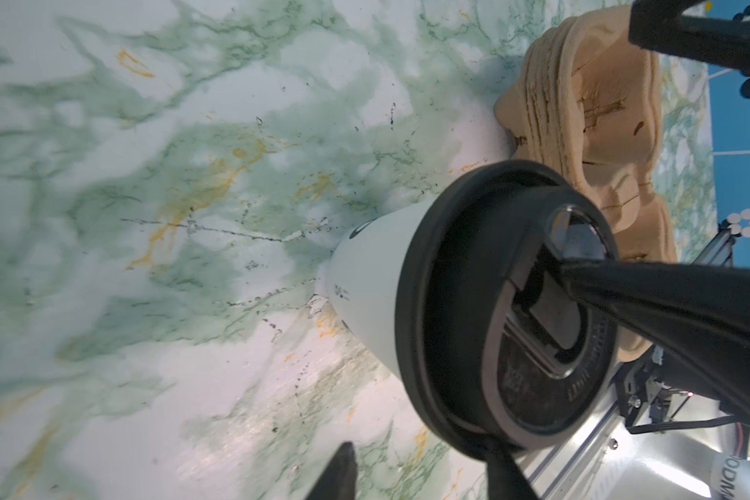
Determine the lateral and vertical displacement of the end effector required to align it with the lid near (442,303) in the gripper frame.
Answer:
0.8 cm to the right; 4.0 cm up.
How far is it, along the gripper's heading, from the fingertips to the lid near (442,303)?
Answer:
Approximately 1.5 cm.
